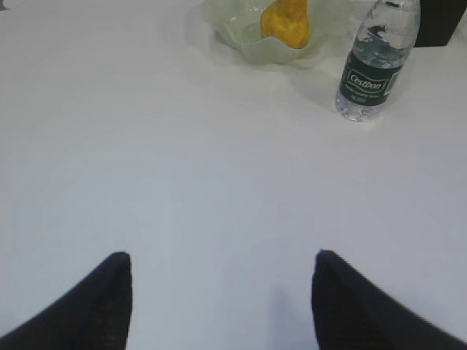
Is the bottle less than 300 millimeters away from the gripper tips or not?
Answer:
No
